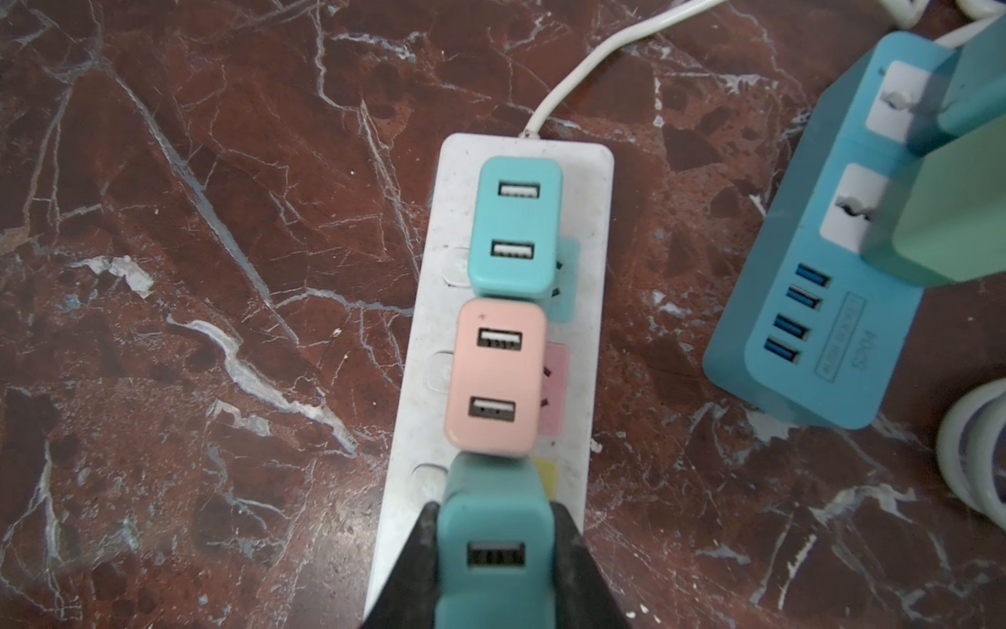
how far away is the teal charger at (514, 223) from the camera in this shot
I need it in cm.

About 10.5 centimetres.

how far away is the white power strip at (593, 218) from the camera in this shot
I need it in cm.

About 15.1 centimetres.

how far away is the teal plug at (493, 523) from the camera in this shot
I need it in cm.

About 7.7 centimetres.

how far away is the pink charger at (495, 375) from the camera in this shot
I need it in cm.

About 9.8 centimetres.

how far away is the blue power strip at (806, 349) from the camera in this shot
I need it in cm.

About 13.5 centimetres.

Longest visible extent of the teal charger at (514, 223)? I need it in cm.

About 4.1 centimetres.

